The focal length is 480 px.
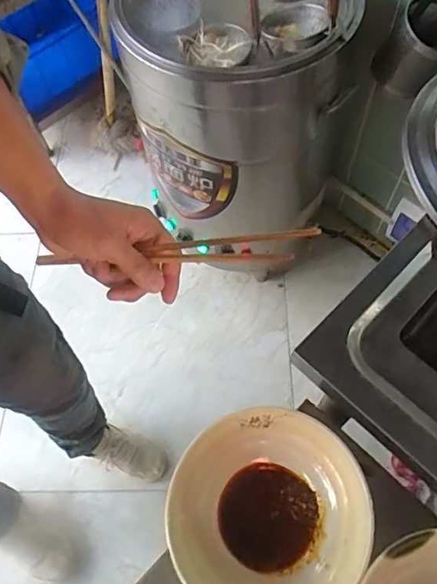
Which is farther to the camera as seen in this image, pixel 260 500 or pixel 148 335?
pixel 148 335

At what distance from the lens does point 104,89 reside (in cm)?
163.2

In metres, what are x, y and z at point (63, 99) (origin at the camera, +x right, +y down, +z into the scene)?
(-0.557, -0.691, 1.725)

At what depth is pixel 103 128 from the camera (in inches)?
65.32

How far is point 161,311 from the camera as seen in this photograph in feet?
4.839

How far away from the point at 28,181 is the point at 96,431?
83.9 centimetres

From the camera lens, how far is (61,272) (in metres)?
1.546

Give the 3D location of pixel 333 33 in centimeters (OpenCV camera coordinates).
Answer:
(19.3, -43.5, 79.5)

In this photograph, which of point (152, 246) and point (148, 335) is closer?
point (152, 246)

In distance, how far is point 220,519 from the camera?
1.797 feet

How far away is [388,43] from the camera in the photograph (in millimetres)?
976

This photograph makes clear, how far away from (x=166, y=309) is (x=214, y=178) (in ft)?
1.804

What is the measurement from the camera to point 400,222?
47.49 inches

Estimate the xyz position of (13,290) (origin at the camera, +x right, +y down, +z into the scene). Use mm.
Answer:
(-274, -2, 656)

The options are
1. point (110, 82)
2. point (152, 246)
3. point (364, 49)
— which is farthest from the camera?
point (110, 82)

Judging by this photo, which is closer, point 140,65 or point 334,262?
point 140,65

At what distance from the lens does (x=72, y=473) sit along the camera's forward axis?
1255 mm

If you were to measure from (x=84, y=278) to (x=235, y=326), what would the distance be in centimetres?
51.8

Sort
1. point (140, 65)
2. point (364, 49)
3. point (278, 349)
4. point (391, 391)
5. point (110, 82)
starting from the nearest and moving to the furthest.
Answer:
point (391, 391), point (140, 65), point (364, 49), point (278, 349), point (110, 82)

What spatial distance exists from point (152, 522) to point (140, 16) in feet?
3.633

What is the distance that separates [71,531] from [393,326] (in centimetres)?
98.4

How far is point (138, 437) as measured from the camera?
4.178 ft

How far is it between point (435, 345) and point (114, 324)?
952mm
